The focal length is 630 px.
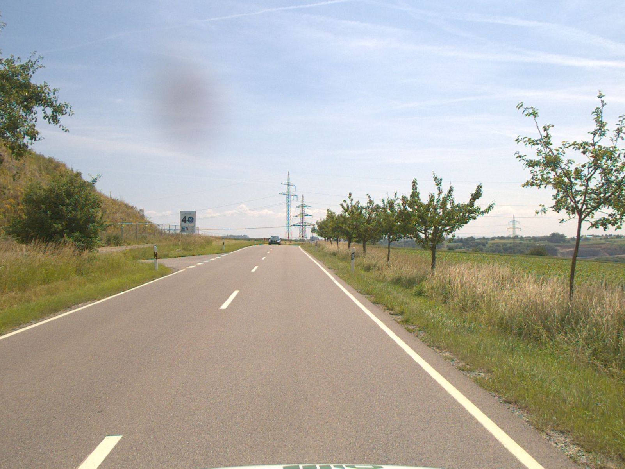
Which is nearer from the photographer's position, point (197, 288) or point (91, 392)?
point (91, 392)

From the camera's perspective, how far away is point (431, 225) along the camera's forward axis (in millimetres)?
22621

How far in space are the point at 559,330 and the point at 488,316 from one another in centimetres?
304

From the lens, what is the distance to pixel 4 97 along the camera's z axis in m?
14.1

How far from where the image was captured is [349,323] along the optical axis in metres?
11.1

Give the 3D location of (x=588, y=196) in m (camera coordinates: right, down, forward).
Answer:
(5.58, -0.74, 12.89)

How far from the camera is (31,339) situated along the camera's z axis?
9.38 meters

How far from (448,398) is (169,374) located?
2947 millimetres

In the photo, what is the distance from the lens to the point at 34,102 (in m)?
13.8

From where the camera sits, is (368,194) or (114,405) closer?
(114,405)

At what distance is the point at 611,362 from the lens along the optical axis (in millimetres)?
8616

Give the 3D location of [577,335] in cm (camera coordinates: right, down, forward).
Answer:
(415, 151, 998)

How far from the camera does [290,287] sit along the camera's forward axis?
59.7 ft

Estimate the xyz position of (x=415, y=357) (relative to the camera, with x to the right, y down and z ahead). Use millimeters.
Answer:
(1323, 1503, 8164)

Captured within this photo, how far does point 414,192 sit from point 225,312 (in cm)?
1232

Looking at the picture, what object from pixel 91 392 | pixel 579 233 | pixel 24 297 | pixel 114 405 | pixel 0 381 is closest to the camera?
pixel 114 405

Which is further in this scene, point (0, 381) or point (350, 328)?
point (350, 328)

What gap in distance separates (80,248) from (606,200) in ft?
57.8

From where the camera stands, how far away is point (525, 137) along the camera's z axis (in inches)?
495

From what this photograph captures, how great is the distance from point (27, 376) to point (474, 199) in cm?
1987

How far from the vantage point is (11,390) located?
6253 millimetres

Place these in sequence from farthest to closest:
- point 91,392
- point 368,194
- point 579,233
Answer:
point 368,194 > point 579,233 > point 91,392

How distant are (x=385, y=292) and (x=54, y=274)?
31.5 feet
